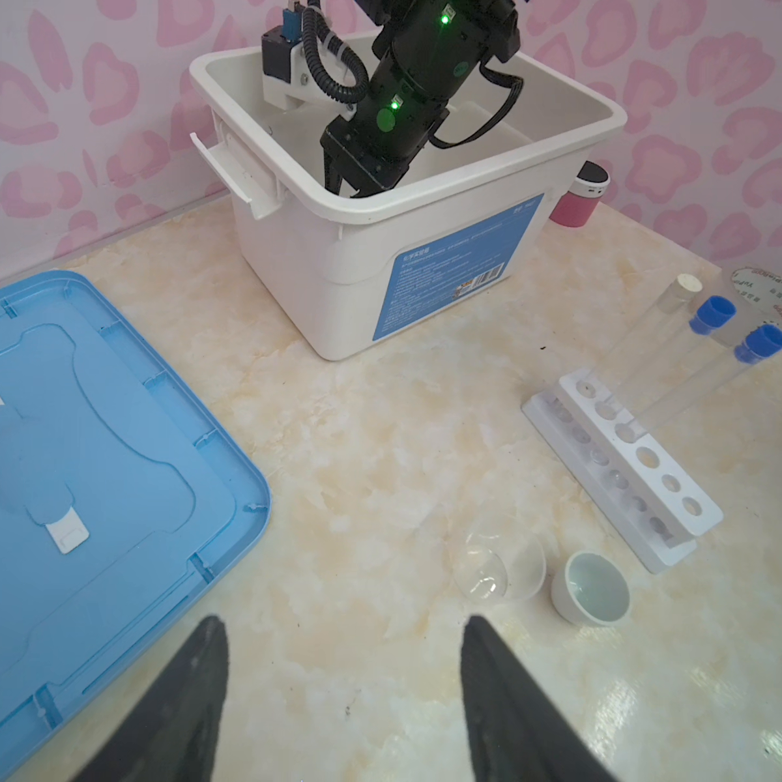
As the wrist camera sees it, which direction, left or right, brings the gripper toward contact with the cup?
=> right
If you faced the camera, which of your ears, right or left, would be nearer to the cup?
=> left
